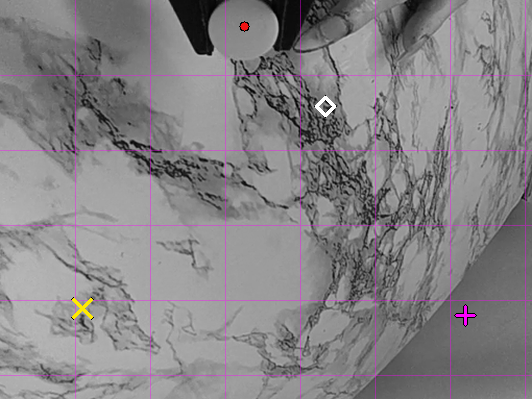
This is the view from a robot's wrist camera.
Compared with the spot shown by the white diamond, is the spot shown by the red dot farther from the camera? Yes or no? no
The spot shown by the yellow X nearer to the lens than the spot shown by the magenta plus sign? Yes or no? yes
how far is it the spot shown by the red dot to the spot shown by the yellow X 13.3 cm
